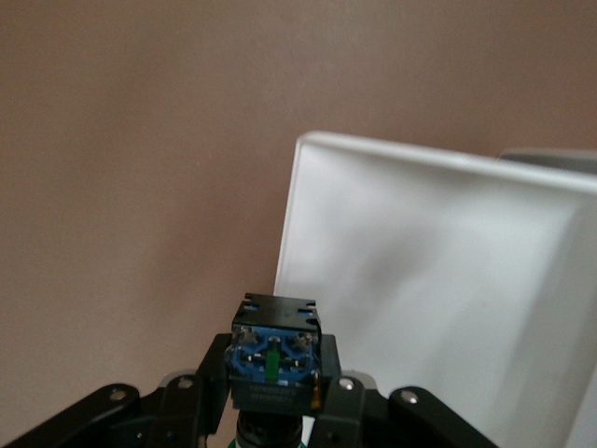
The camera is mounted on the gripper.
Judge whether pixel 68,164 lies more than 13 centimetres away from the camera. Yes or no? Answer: yes
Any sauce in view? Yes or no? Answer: no
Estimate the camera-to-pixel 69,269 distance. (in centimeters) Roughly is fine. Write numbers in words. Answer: thirty-three centimetres
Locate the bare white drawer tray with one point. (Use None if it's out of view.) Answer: 428,299
